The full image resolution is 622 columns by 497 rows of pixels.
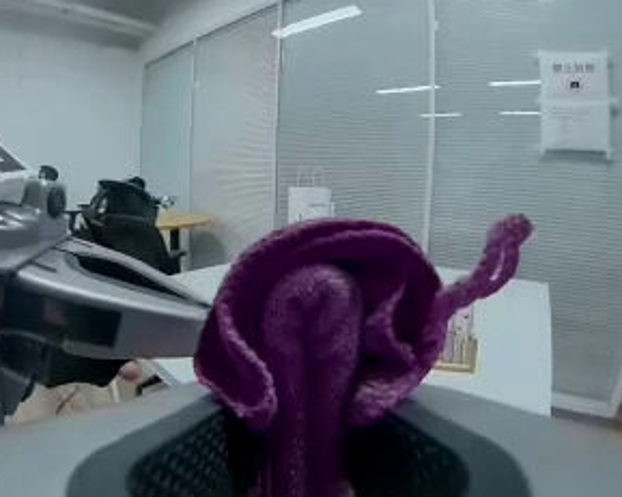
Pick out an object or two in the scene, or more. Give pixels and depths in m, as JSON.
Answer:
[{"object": "cloth", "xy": [308, 323], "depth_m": 0.083}]

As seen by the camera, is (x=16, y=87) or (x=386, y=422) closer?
(x=386, y=422)

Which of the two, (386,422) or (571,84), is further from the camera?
(571,84)

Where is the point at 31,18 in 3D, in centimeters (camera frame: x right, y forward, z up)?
(-307.0, 234.8, 246.5)

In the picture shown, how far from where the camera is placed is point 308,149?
2.106 m

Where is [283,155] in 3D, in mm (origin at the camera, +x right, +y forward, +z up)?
(-198, 2244, 658)

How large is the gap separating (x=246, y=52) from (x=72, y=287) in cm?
276.1

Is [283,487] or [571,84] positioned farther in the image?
[571,84]

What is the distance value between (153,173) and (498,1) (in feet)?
11.391

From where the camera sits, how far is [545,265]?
55.93 inches

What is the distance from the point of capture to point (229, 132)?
256.1 cm

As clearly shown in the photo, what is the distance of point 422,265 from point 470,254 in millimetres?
1745

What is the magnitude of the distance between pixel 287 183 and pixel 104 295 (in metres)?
2.171

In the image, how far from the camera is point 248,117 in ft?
7.890

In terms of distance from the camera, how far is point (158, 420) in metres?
0.071

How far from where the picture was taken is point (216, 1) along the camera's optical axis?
2470 millimetres

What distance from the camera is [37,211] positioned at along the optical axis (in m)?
0.140

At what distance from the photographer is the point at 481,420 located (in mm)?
70
